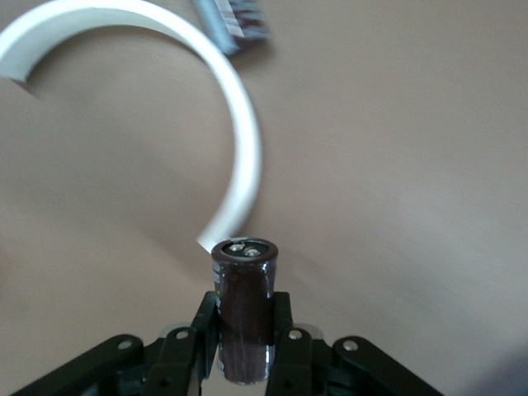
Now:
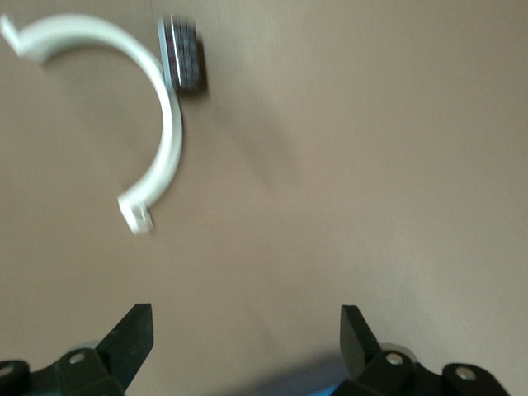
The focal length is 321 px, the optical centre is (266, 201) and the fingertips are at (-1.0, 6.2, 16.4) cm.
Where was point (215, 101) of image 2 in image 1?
[285, 58]
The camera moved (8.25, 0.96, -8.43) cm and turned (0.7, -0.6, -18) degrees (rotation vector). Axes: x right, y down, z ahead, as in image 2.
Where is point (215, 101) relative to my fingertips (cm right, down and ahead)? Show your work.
In image 1: (285, 58)
Lens distortion: small
With the camera's turn undone = (285, 58) rotated by (-0.7, 0.6, 18) degrees = (331, 76)
Shift in x = 331 − 215 = 116 px
Pixels from centre = 331 − 266 = 65 px
Depth = (focal length × move right − pixels from centre × move ahead) / shift = (321 × 8.25 − 65 × (-8.43)) / 116 = (2648.25 − (-547.95)) / 116 = 3196.2 / 116 = 27.6 cm
Right of the camera = (x − centre x) × depth / focal length = (215 − 266) × 27.6 / 321 = -4.4 cm
Down from the camera = (y − centre y) × depth / focal length = (101 − 201) × 27.6 / 321 = -8.6 cm
Offset = (right, down, depth) − fingertips = (-4.4, -8.6, 27.6) − (-1.0, 6.2, 16.4) = (-3.4, -14.8, 11.2) cm
Between the fingers? no
